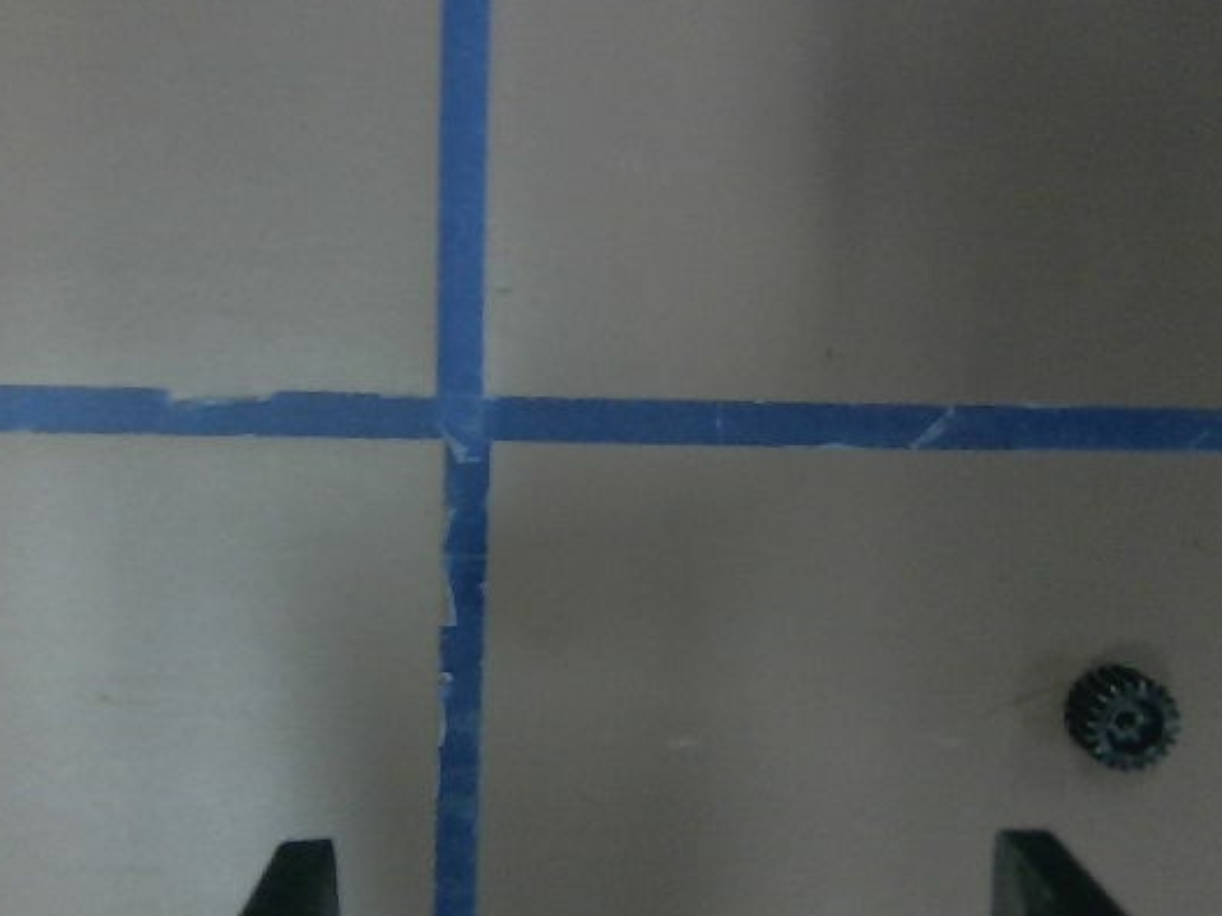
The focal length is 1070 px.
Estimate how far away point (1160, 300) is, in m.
0.23
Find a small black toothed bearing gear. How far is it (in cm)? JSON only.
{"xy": [1121, 717], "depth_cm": 24.4}
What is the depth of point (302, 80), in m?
0.22
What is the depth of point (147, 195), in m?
0.22
